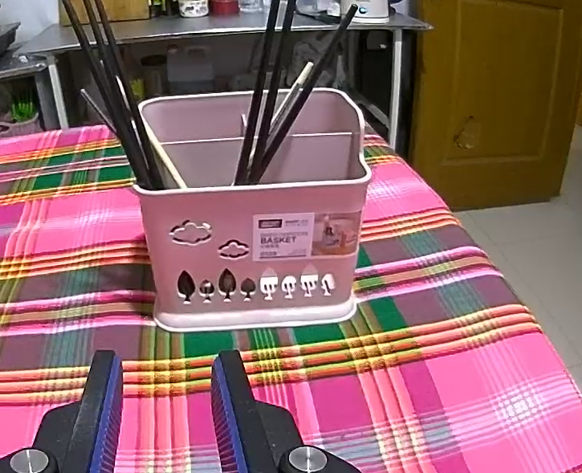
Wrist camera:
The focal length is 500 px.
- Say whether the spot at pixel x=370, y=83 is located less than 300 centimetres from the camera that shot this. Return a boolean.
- True
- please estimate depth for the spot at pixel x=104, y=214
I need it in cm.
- The depth is 46.3 centimetres.
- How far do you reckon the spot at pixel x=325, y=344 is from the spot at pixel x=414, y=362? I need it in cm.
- I'd say 6.3 centimetres.
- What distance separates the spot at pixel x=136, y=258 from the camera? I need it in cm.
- It's 40.6 centimetres away.
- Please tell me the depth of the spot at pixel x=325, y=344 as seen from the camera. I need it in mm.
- I'd estimate 333 millimetres.
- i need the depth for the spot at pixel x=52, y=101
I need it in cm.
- Its depth is about 123.0 centimetres.
